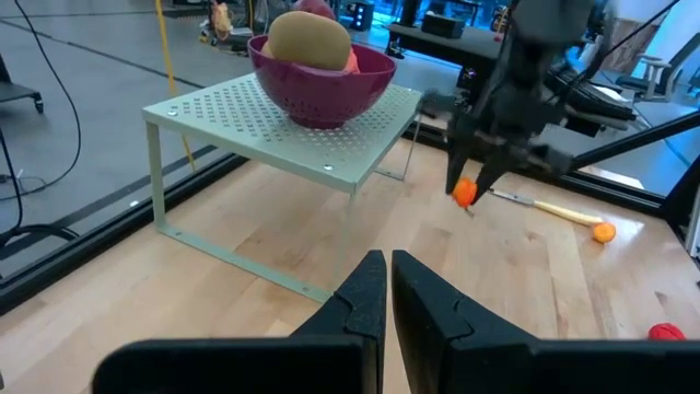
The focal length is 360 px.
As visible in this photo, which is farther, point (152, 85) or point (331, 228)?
point (152, 85)

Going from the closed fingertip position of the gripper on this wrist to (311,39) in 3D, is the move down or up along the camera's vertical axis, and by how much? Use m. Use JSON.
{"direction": "up", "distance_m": 0.153}

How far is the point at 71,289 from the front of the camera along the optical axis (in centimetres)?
33.9

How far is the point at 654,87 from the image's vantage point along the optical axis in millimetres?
3879

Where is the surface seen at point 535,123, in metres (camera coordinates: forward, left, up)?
(0.353, -0.183, 0.078)

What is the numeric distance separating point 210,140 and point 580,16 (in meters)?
0.352

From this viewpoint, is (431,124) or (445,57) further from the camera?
(445,57)

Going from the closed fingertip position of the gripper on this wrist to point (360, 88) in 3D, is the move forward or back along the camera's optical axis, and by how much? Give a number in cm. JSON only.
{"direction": "forward", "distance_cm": 21.4}

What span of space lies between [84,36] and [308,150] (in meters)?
4.487

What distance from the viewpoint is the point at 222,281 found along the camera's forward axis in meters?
0.378

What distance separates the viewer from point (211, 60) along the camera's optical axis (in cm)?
361.5

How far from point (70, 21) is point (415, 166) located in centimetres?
498.4

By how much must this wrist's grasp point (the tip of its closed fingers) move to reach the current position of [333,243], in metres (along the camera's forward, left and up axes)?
(0.350, 0.036, -0.037)

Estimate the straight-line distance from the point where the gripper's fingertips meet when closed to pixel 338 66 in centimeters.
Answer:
24.3

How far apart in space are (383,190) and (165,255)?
33.2 cm

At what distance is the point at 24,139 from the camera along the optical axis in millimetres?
1953

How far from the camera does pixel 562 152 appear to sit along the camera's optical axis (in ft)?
1.263

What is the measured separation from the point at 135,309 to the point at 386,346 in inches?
9.61

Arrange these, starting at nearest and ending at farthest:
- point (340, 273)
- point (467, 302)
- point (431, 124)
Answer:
point (467, 302) → point (340, 273) → point (431, 124)

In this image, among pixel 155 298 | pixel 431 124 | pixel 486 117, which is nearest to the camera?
pixel 155 298

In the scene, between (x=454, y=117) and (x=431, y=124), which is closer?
(x=454, y=117)

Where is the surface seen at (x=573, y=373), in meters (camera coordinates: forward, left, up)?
(0.036, -0.023, -0.018)

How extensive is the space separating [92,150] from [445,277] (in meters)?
2.238

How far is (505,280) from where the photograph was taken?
454 mm

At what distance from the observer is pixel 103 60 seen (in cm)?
314.0

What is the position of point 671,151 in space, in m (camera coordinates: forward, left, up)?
(3.289, -2.991, 0.460)

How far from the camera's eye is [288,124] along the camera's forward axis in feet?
1.226
